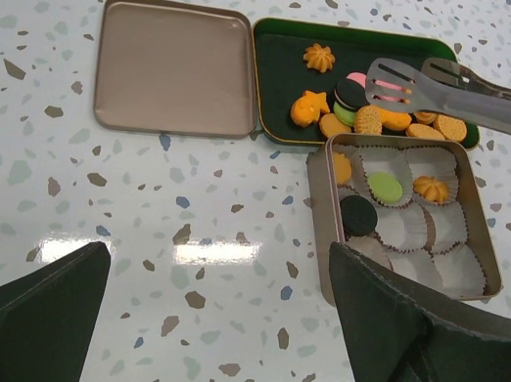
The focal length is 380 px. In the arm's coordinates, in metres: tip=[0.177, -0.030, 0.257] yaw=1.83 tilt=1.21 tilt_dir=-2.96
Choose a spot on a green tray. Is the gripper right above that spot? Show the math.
Green tray: at (281, 40)
Going straight down, the gripper lands at: (173, 297)
Error right in the picture ≈ 0.123 m
Error up in the picture ≈ 0.340 m
Picture right, in the arm's axes = (cos(yaw), sin(yaw)) = (cos(1.83), sin(1.83)) = (-0.256, 0.967)
Picture up, in the arm's axes = (-sin(yaw), cos(yaw)) = (-0.967, -0.256)
Move = error right × picture right + error up × picture up = 0.123 × (-0.256, 0.967) + 0.340 × (-0.967, -0.256) = (-0.360, 0.032) m
New position = tip + move = (0.177, -0.030) + (-0.360, 0.032) = (-0.183, 0.002) m
Length of the move = √((-0.360)² + 0.032²) = 0.361 m
Lined up (within 0.02 m)? 0.361 ≥ 0.02, so no
